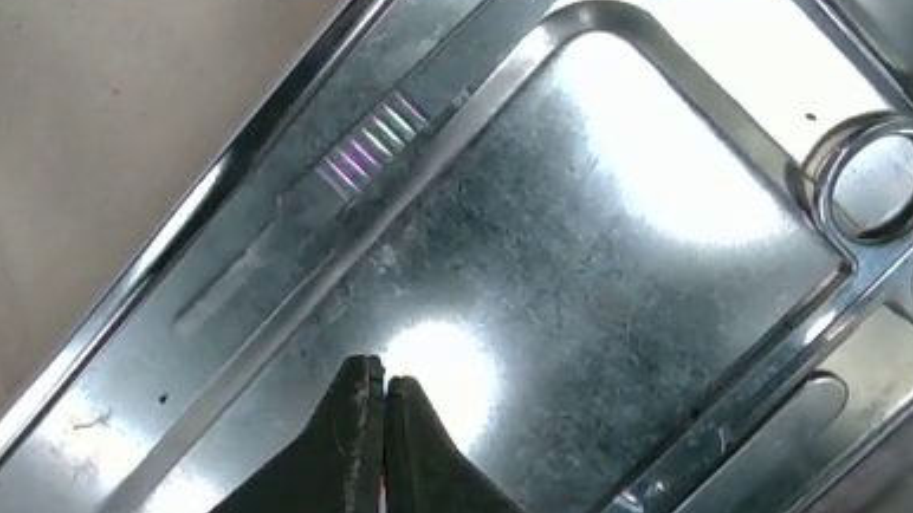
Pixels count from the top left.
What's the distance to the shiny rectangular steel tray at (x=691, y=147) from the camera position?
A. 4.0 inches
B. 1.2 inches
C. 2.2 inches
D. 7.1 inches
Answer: D.
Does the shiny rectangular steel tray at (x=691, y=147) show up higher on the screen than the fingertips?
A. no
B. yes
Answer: B.
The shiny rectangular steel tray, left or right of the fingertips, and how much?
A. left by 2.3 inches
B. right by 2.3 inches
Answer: B.
